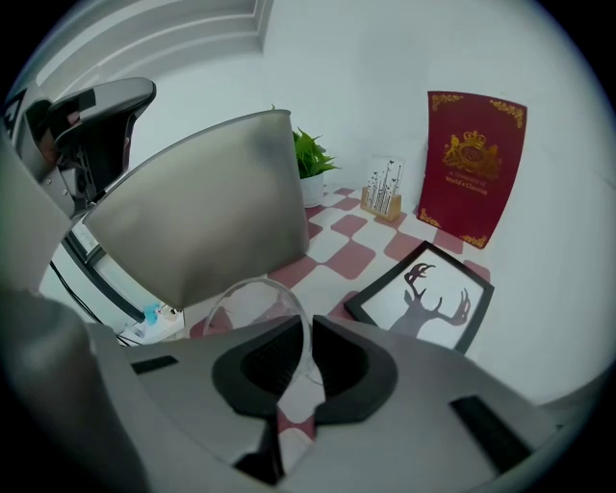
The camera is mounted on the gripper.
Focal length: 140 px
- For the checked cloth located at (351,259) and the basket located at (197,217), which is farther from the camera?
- The checked cloth, by depth.
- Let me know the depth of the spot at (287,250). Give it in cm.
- The spot at (287,250) sits about 24.9 cm away.
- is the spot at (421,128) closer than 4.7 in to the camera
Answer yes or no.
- no
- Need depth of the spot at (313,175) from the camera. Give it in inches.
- 15.1 in.
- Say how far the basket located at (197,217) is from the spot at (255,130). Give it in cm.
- I get 12.2 cm.
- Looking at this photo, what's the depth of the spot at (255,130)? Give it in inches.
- About 5.2 in.
